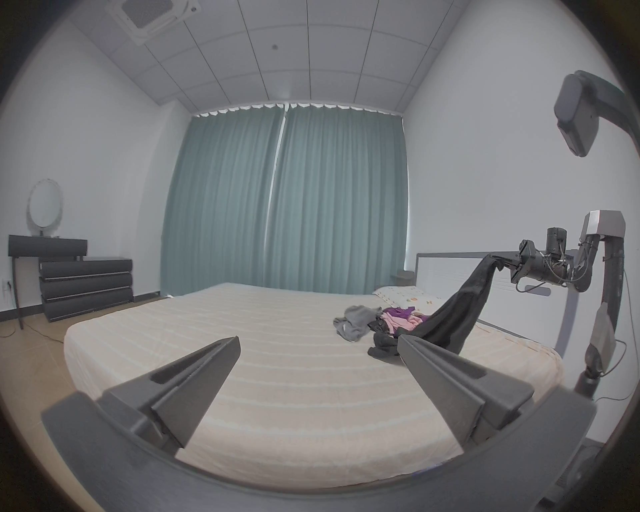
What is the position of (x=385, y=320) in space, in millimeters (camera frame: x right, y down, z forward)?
(337, 334, 824)

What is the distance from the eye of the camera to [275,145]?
196.5cm

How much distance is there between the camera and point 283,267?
6.451 feet

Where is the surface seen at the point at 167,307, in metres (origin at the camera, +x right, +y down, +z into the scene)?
(-0.836, 0.286, 0.738)

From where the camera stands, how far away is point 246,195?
1.96 meters

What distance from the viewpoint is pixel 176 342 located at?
0.47 metres

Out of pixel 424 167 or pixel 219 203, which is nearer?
pixel 424 167

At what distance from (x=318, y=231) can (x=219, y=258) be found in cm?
126.9

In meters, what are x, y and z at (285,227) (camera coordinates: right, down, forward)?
(-0.399, -0.326, 1.968)

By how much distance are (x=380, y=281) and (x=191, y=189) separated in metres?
2.79

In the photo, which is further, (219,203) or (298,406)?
(219,203)

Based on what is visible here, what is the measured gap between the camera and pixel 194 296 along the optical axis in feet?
3.38

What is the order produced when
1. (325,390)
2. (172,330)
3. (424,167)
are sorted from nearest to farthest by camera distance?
(325,390)
(172,330)
(424,167)

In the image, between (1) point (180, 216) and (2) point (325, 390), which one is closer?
(2) point (325, 390)

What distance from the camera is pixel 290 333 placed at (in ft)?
2.38

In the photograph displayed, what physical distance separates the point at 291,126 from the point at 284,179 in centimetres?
81.9

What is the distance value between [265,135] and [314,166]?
2.745 ft

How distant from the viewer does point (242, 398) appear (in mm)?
320

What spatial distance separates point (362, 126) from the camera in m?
1.98

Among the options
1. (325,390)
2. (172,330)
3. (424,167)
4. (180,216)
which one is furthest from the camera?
(180,216)

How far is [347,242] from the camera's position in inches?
77.80

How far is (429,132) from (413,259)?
1.42m

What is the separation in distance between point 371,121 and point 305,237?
1.89 metres
